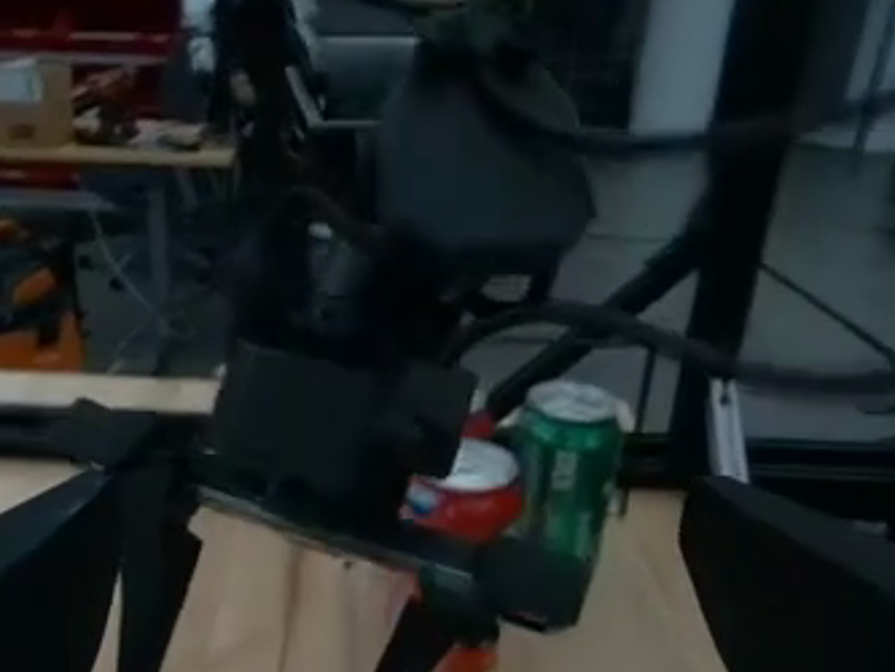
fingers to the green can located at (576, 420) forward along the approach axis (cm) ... 37
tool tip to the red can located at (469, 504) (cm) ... 33
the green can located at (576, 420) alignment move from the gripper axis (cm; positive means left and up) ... [-13, -15]
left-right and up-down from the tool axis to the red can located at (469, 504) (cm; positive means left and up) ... [-6, -16]
